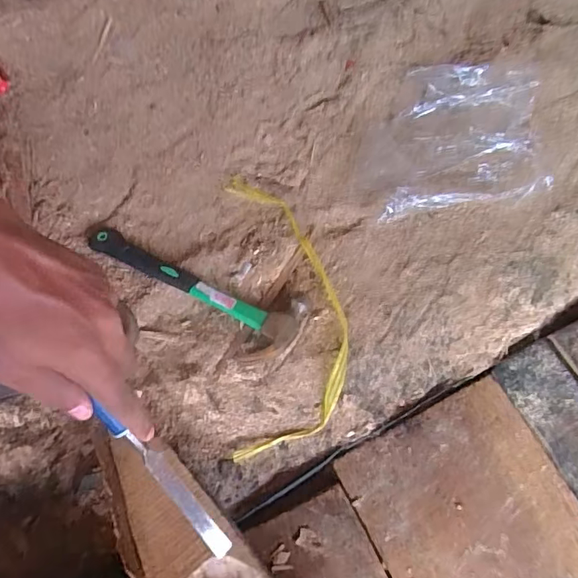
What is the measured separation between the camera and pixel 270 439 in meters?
0.463

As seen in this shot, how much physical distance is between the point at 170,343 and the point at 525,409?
0.373 meters

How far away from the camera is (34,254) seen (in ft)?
0.888

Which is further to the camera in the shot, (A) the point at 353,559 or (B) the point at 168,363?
(B) the point at 168,363

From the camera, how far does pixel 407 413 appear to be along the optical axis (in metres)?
0.473

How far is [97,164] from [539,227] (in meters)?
0.537

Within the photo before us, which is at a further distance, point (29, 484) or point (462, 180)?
point (462, 180)

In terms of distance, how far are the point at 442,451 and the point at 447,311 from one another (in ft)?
0.463

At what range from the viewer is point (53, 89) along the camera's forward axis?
2.094 ft

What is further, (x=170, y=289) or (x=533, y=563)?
(x=170, y=289)

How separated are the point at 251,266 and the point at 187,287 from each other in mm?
75

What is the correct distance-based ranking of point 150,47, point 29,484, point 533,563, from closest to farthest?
1. point 533,563
2. point 29,484
3. point 150,47

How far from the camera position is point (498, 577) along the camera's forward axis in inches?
16.69

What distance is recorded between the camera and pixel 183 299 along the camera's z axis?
1.764 ft

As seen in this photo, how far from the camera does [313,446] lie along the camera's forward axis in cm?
46.4

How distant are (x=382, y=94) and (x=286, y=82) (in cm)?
13.3

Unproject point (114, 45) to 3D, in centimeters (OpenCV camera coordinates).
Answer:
(-24.3, -33.8, 66.0)

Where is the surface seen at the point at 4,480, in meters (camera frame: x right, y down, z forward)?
(-0.281, 0.189, 0.469)

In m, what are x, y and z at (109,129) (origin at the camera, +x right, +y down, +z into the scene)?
(-0.237, -0.210, 0.626)

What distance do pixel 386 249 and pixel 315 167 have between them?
14.4 cm

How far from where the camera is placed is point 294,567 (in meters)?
0.420

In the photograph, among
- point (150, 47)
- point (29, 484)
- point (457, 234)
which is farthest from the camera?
point (150, 47)

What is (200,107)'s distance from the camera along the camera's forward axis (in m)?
0.647
